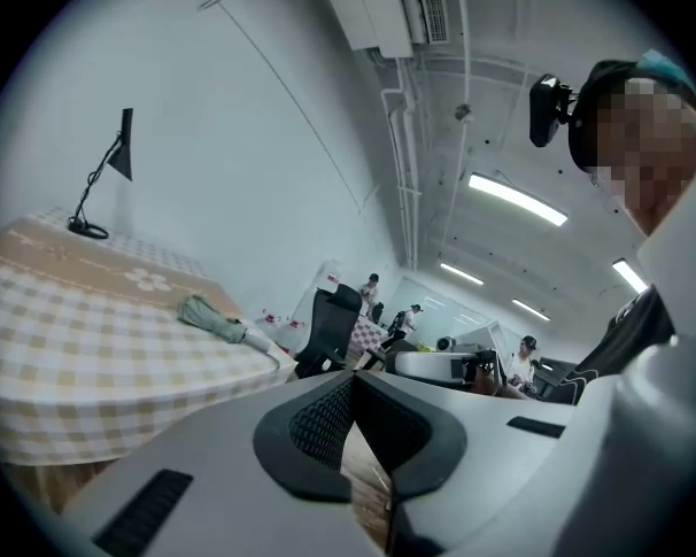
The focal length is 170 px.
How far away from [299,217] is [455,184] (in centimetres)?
194.1

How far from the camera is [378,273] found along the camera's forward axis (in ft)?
8.795

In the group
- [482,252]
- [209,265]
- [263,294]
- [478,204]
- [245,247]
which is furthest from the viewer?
[482,252]

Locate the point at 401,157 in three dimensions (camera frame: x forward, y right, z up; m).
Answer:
(1.561, 0.549, 1.264)

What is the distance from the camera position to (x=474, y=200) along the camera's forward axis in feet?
6.187

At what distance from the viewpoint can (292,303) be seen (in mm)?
1665

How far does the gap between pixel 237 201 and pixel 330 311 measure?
87.2 cm

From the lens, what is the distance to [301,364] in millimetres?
837

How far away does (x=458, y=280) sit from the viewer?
3355mm

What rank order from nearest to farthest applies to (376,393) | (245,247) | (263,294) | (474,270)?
1. (376,393)
2. (245,247)
3. (263,294)
4. (474,270)

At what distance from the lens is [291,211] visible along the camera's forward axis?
121.0 centimetres

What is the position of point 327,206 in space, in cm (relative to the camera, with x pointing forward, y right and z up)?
(143.9, -17.5, 62.7)

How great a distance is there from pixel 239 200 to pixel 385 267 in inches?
88.70

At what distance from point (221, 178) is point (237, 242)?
40.4 centimetres

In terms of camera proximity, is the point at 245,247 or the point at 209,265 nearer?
the point at 209,265

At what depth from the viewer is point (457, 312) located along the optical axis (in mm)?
3268

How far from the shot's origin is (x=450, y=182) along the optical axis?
1864 millimetres

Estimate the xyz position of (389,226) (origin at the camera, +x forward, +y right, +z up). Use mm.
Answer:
(2311, 577, 718)

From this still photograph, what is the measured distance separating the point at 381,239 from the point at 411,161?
3.520 feet

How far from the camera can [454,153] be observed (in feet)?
4.828

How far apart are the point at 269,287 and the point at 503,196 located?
2.419 meters

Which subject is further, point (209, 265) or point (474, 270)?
point (474, 270)

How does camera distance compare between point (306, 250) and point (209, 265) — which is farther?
point (306, 250)
